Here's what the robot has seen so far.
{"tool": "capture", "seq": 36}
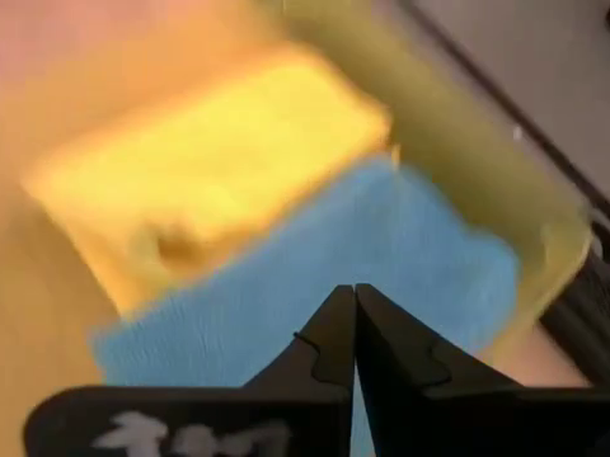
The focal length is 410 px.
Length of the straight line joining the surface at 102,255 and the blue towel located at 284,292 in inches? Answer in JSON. {"answer_in": 3.0}
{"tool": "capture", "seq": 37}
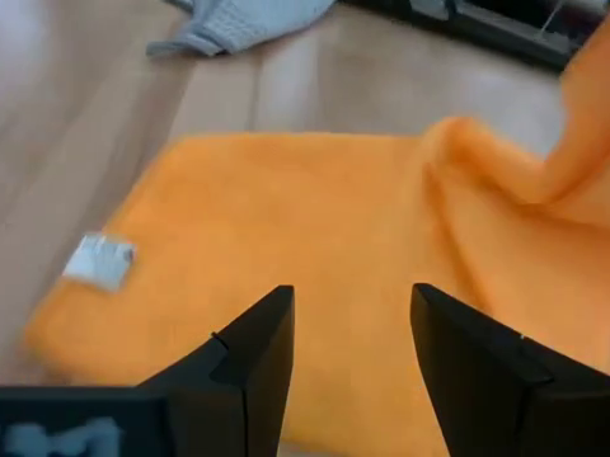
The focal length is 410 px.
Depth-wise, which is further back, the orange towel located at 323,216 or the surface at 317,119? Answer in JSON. {"answer": "surface at 317,119"}
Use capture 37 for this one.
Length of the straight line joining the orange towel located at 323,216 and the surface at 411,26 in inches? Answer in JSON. {"answer_in": 15.5}
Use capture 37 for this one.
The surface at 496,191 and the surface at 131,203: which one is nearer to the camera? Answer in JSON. {"answer": "surface at 131,203"}
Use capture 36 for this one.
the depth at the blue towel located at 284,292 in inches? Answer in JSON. {"answer_in": 6.1}
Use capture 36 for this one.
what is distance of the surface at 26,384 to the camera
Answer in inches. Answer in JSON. {"answer_in": 6.6}
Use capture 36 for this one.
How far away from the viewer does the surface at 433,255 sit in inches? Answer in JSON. {"answer_in": 6.8}
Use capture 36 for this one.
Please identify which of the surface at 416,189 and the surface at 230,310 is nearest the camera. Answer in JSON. {"answer": "surface at 230,310"}
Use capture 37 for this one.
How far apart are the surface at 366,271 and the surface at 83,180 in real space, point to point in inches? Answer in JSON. {"answer_in": 5.5}
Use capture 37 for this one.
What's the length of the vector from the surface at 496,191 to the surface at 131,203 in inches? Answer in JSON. {"answer_in": 8.3}
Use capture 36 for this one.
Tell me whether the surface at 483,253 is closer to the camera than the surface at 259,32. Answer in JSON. {"answer": true}
